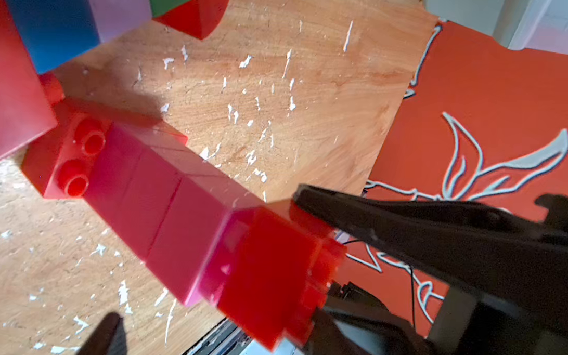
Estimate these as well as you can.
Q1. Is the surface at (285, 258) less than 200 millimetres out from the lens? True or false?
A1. true

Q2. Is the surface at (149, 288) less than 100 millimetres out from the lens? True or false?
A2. false

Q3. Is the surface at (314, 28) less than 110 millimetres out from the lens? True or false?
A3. false

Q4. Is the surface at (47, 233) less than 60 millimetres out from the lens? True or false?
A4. false

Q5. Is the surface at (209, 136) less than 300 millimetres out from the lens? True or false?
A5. true

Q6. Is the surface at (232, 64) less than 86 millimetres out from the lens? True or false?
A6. false

